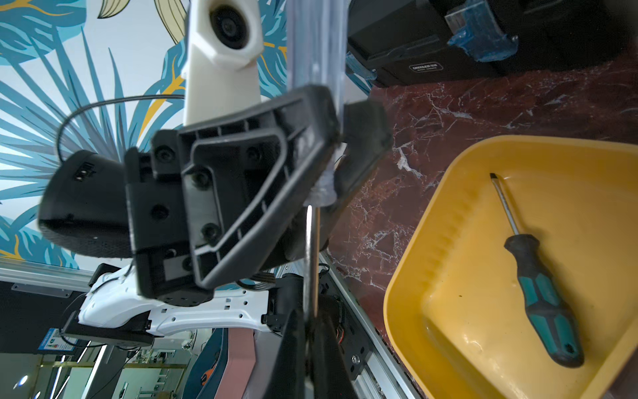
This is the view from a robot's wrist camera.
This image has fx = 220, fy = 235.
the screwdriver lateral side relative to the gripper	right
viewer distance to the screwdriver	18.7 cm
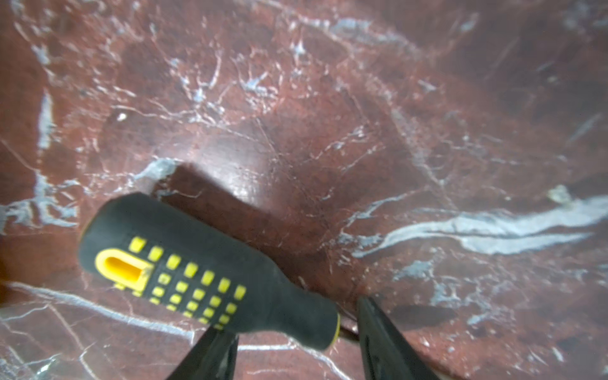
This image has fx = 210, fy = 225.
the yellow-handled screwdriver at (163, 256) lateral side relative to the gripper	left
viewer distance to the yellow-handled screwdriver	6.6 cm
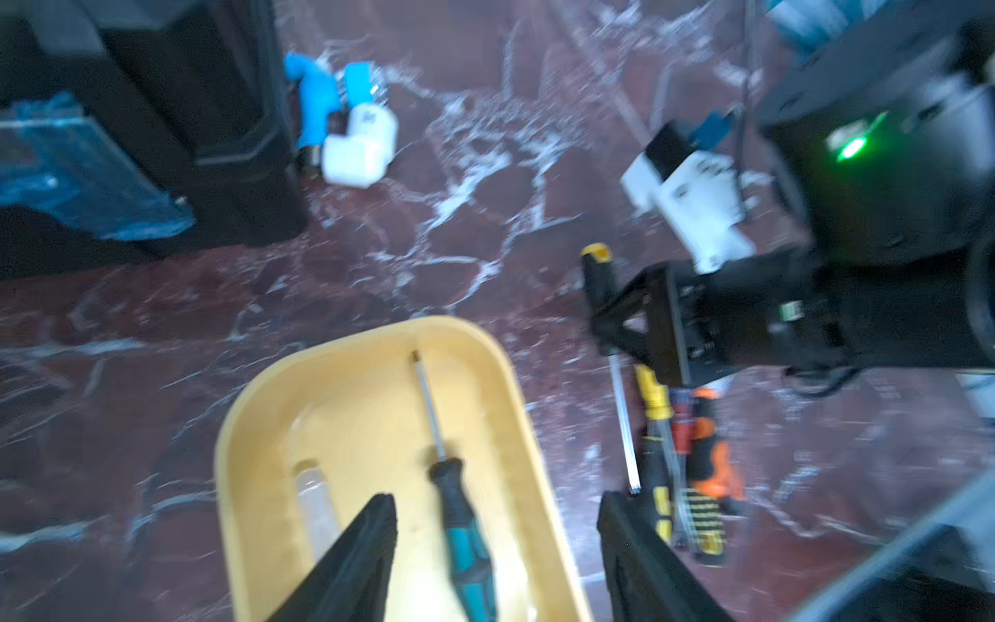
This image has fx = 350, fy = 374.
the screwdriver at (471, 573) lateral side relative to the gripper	left
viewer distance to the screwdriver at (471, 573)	22.5 cm
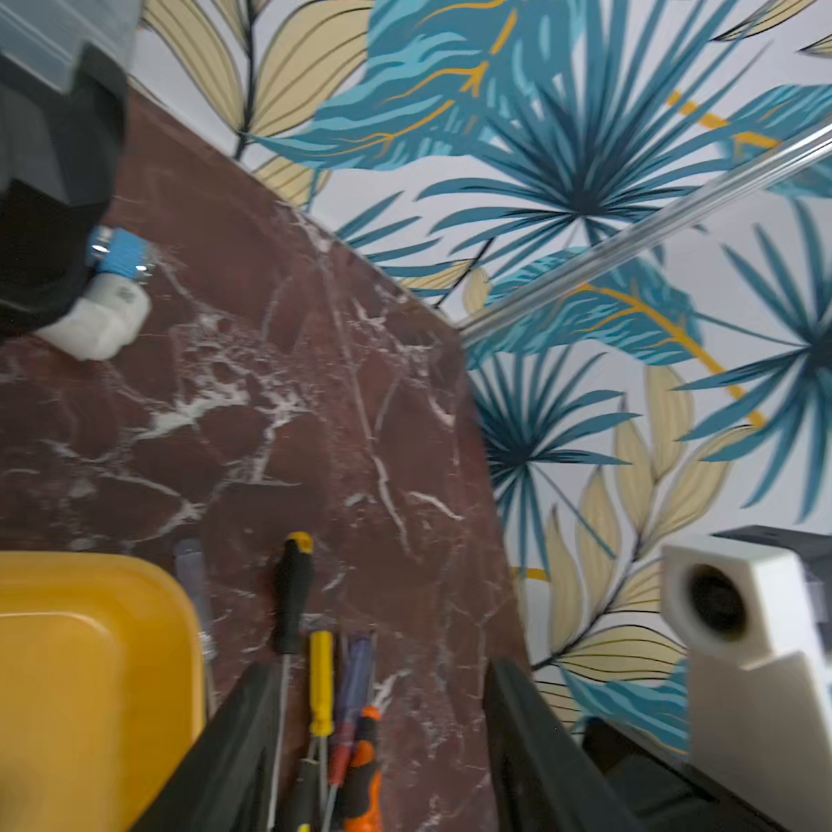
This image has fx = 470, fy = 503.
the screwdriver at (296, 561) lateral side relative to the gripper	left
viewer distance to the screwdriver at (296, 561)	37.6 cm
